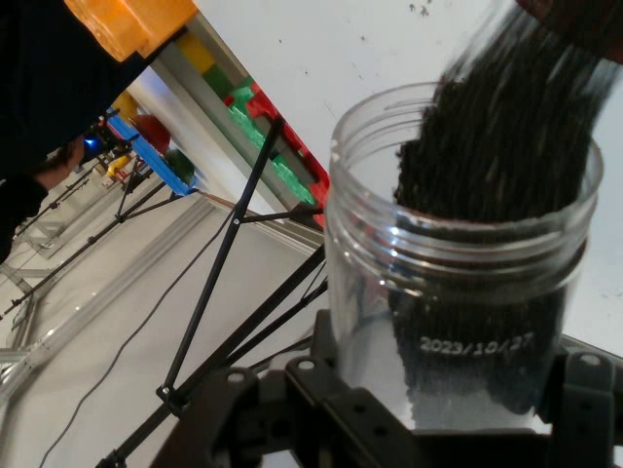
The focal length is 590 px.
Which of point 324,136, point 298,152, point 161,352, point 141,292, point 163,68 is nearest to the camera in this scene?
point 324,136

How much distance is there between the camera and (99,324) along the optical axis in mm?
2821

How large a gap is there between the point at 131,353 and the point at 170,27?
1679mm

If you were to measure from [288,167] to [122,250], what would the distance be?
8.190 ft

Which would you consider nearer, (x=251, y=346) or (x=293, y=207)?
(x=251, y=346)

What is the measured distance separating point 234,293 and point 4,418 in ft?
4.770

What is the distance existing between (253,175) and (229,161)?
0.400 m

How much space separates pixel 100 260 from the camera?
3.644 m

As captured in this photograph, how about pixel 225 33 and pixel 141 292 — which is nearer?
pixel 225 33

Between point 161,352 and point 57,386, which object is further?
point 57,386

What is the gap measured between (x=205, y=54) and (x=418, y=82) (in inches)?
92.99

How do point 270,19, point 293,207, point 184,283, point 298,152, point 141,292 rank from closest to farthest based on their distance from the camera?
point 270,19 < point 298,152 < point 293,207 < point 184,283 < point 141,292

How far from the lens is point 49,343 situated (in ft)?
9.634

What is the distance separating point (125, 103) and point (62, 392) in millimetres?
1247

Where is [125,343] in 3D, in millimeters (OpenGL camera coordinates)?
(-739, -430, -2350)

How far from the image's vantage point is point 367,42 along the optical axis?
0.467 meters

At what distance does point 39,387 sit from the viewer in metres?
2.675

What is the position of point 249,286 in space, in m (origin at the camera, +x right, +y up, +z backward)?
(-0.201, -0.166, -1.916)

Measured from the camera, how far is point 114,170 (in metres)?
3.627

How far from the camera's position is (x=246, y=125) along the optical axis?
47.82 inches

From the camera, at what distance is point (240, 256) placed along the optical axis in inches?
85.44

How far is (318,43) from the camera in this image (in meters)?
0.538

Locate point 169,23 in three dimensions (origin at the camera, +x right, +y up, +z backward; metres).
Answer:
(-0.182, 0.272, -0.764)
